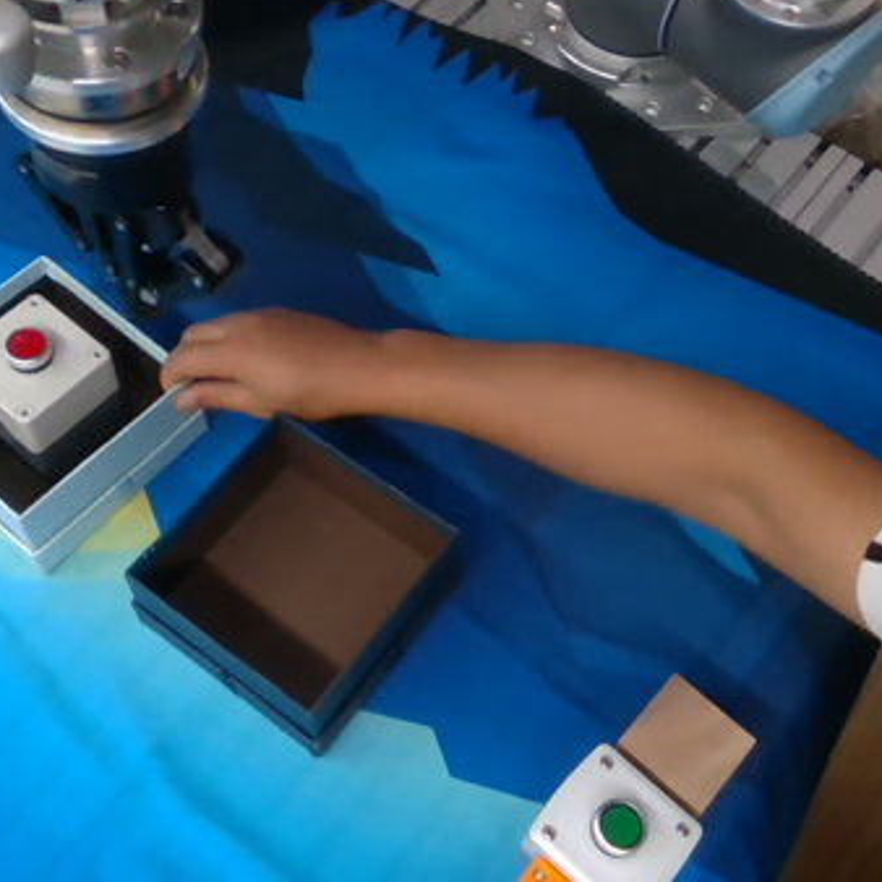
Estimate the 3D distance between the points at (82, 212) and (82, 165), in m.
0.070
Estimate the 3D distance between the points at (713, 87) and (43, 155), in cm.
58.6
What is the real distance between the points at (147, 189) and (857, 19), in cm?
54.9
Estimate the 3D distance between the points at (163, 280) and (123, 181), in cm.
8.7
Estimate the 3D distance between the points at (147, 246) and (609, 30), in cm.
54.4
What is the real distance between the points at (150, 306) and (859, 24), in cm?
53.5
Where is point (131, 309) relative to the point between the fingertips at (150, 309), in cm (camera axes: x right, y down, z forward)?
-0.7, 0.1, -1.3
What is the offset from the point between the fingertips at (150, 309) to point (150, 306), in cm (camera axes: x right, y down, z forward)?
0.4, 0.0, -2.0
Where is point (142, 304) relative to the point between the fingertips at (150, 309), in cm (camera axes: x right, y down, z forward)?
0.1, -0.1, -2.4
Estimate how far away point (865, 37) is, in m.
0.837
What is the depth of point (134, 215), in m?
0.559
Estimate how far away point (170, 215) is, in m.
0.546
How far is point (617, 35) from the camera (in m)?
0.973
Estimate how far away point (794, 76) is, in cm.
85.6
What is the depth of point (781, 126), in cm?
88.5
